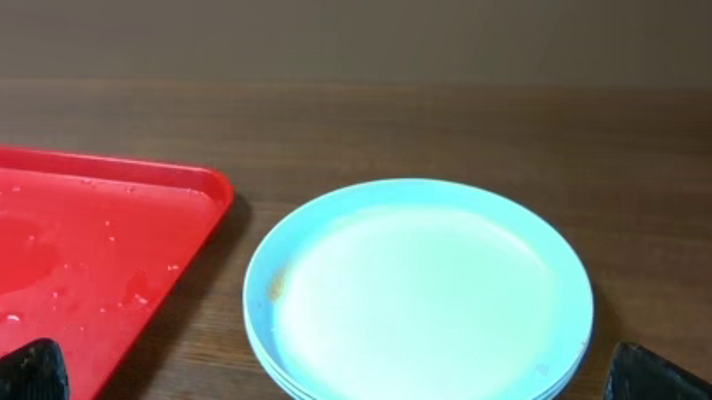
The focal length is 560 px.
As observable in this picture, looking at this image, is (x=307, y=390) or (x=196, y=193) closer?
(x=307, y=390)

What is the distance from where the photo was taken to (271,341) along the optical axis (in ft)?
0.964

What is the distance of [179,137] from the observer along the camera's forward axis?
0.517 meters

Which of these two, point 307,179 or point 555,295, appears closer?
point 555,295

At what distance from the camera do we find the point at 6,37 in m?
0.636

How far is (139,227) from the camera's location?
40.0 centimetres

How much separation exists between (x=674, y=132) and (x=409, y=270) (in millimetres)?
312

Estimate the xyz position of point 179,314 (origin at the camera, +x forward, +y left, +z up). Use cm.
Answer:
(33.4, 10.5, -6.7)

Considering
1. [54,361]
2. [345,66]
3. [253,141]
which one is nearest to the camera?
[54,361]

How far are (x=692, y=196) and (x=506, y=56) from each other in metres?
0.235

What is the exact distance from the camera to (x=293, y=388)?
26.5 cm

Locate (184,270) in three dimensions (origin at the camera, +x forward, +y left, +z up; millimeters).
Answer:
(352, 108, -44)

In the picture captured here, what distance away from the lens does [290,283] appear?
1.095 ft

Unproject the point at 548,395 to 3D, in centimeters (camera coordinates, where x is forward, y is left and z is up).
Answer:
(26.5, -8.7, -8.9)

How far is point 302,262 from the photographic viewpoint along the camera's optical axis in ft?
1.141

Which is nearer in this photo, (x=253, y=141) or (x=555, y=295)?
(x=555, y=295)

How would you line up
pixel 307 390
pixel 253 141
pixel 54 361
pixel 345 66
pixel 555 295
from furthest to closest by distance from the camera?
pixel 345 66
pixel 253 141
pixel 555 295
pixel 307 390
pixel 54 361

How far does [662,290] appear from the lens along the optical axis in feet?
1.127

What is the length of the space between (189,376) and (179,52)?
16.96 inches

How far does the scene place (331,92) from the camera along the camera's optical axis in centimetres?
59.1

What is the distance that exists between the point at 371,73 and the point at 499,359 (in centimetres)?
38.8

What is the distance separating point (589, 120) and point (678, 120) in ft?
0.265

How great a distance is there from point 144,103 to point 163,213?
22.0 cm
